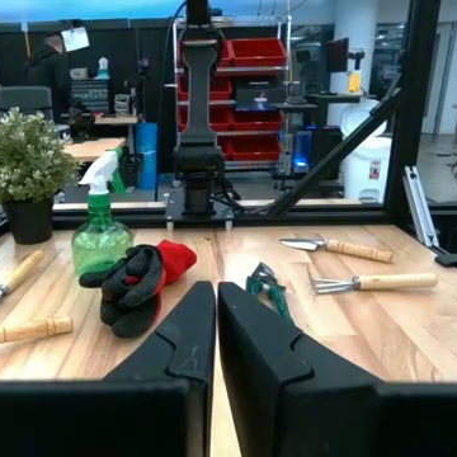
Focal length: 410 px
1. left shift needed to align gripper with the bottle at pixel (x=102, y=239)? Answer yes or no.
Yes.
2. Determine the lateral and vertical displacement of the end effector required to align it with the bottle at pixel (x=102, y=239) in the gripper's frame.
11.0 centimeters to the left, then 13.0 centimeters down.
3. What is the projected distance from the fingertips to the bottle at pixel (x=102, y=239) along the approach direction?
38.9 centimeters.
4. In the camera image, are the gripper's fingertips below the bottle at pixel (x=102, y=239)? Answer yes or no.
Yes.
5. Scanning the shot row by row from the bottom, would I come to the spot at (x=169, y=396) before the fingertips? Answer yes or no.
Yes.
